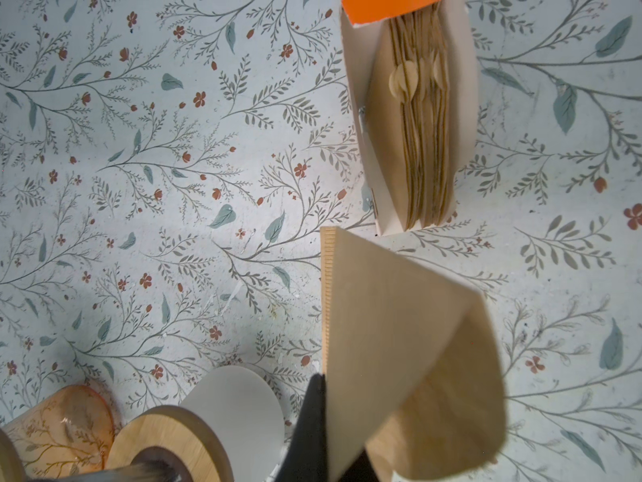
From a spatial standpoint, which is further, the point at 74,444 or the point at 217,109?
the point at 74,444

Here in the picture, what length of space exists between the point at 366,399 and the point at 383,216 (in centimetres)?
15.4

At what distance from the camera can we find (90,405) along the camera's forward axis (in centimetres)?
33.6

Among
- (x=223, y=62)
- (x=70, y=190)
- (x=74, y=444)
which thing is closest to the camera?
(x=223, y=62)

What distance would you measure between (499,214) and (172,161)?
0.332 m

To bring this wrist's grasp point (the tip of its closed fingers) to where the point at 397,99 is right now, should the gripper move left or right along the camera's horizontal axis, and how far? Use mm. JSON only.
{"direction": "right", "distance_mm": 40}

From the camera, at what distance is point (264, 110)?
0.276 meters

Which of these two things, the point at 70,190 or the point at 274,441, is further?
the point at 70,190

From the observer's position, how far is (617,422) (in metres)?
0.192

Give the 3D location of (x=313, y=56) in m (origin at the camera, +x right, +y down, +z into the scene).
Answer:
(-0.007, -0.169, 0.261)

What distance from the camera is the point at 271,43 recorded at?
0.897 ft

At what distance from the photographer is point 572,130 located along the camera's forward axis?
0.200 metres

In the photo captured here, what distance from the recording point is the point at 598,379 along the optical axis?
0.641 ft

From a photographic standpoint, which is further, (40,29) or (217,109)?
(40,29)

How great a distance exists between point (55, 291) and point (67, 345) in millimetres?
67

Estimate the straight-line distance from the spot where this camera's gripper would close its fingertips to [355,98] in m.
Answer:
0.132

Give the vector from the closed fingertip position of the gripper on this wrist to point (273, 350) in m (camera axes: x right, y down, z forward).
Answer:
(-0.049, 0.053, 0.177)

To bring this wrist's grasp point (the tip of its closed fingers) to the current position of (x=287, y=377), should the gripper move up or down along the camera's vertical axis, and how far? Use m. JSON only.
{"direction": "down", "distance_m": 0.076}

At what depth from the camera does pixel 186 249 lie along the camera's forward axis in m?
0.302

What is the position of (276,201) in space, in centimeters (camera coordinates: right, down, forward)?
(-4.5, -3.7, 27.2)

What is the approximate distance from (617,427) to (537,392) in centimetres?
5.2

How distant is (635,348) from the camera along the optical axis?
0.189m

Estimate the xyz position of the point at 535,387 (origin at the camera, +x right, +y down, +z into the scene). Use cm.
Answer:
(16.7, 10.7, 20.7)

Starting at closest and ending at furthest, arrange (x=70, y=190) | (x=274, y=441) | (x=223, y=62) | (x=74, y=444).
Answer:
(x=274, y=441), (x=223, y=62), (x=74, y=444), (x=70, y=190)

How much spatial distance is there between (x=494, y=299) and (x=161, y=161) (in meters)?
0.361

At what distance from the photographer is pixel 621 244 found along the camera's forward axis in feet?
0.628

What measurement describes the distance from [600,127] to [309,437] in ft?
0.913
